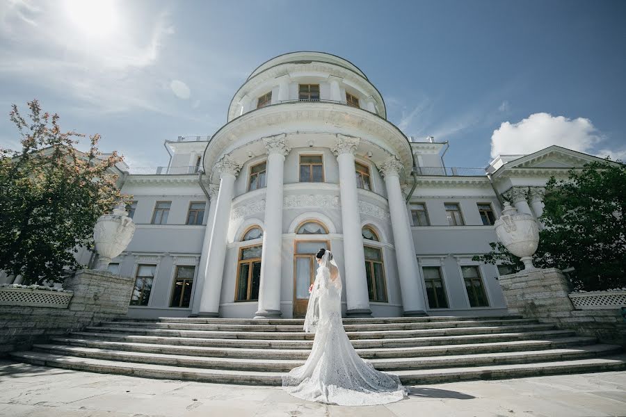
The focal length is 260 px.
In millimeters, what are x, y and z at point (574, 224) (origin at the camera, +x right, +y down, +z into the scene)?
(8477, 531, 8555)

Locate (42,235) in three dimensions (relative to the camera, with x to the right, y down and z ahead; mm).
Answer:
(-9635, 955, 9398)

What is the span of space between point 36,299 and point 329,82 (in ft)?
50.9

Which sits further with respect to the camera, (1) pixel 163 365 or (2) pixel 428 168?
(2) pixel 428 168

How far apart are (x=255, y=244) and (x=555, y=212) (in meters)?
11.2

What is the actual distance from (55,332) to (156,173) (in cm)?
1437

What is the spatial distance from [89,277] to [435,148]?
2405cm

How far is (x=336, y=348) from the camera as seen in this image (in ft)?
13.8

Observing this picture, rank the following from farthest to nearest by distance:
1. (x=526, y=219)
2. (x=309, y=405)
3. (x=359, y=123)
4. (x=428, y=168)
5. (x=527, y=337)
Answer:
(x=428, y=168), (x=359, y=123), (x=526, y=219), (x=527, y=337), (x=309, y=405)

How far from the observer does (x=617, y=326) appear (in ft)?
20.4

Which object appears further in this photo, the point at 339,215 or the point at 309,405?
the point at 339,215

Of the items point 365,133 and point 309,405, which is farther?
point 365,133

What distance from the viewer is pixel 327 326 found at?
4316 millimetres

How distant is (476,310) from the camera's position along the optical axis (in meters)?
14.8

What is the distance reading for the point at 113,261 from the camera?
1588cm

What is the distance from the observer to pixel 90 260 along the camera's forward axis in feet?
51.2

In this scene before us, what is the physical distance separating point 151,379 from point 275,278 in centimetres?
577

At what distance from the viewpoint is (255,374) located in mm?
4535

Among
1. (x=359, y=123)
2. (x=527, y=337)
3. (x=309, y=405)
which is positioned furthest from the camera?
(x=359, y=123)

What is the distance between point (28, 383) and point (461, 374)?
23.1 feet

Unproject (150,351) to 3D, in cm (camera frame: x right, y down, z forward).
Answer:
(-381, 335, 618)

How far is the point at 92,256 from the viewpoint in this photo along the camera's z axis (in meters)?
15.6

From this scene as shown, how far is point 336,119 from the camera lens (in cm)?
1311
